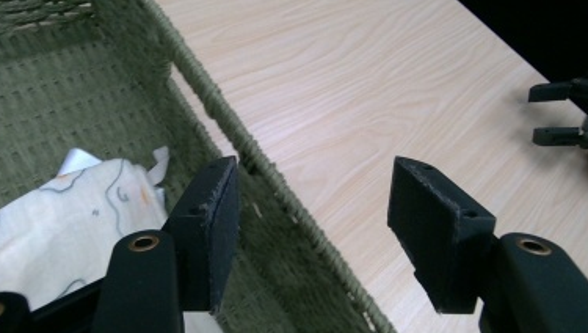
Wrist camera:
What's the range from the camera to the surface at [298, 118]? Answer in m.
approximately 0.328 metres
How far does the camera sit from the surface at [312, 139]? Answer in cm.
approximately 32.2 centimetres
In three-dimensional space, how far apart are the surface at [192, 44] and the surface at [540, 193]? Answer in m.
approximately 0.408 metres
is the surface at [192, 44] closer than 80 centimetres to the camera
yes
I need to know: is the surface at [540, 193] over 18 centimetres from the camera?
yes
